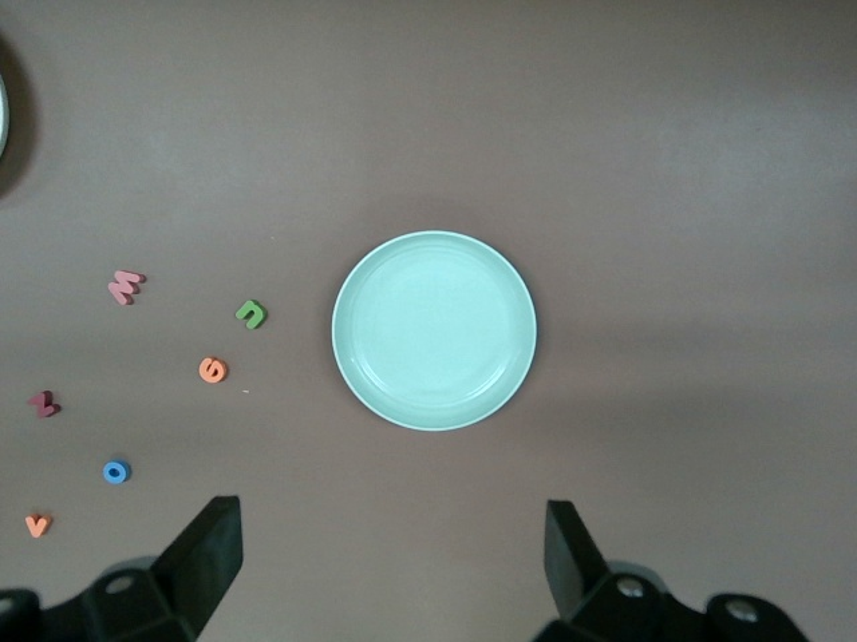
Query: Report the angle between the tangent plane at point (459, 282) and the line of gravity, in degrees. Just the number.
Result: 87
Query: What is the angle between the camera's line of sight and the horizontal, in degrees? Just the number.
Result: 80
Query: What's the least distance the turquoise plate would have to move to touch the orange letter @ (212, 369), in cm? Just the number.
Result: 12.0
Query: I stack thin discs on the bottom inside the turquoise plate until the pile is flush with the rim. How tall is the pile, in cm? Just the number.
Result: 1.9
